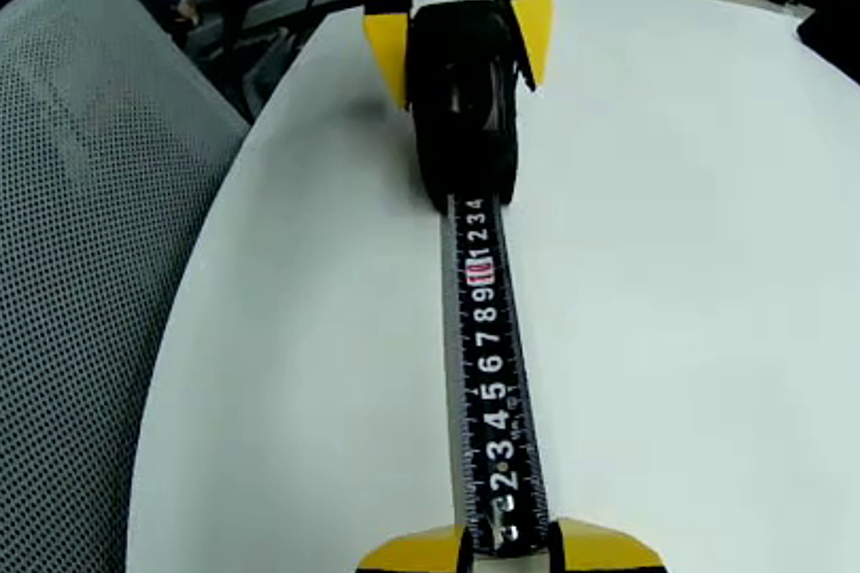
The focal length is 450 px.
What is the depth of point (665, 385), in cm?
15.5
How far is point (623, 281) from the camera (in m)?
0.18
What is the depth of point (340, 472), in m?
0.14
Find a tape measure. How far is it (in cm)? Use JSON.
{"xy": [491, 404], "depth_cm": 14.3}
